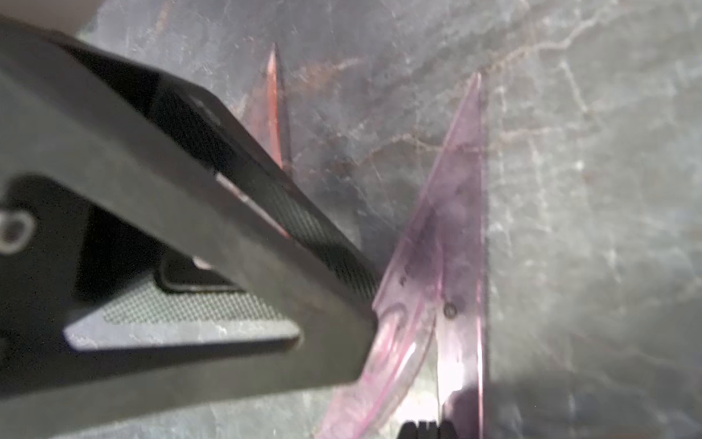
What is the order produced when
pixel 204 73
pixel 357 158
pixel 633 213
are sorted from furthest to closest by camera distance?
1. pixel 204 73
2. pixel 357 158
3. pixel 633 213

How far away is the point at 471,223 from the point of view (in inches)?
3.80

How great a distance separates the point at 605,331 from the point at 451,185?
0.050m

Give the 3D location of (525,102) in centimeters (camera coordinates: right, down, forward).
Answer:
(4.3, -2.7, 8.9)

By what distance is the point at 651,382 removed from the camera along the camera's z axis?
0.213ft

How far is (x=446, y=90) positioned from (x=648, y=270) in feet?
0.218

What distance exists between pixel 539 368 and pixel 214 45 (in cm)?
20.1

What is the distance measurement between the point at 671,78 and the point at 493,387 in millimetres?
74

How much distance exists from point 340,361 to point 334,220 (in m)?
0.062

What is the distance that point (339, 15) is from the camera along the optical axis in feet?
0.465

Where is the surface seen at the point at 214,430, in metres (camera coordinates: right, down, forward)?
(-0.057, 0.086, 0.179)

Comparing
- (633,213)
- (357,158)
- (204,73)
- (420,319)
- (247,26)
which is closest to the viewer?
(633,213)

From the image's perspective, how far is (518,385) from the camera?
0.275 feet

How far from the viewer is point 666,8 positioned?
68mm

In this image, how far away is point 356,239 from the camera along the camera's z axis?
0.126 meters

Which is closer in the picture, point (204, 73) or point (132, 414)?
point (132, 414)

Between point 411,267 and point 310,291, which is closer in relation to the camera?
point 310,291

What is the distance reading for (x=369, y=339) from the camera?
80 millimetres

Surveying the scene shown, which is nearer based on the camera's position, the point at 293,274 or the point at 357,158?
the point at 293,274

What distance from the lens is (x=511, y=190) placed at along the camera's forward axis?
89 millimetres

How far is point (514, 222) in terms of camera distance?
0.289ft

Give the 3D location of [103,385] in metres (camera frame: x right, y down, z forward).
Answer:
(-0.040, 0.026, 0.072)
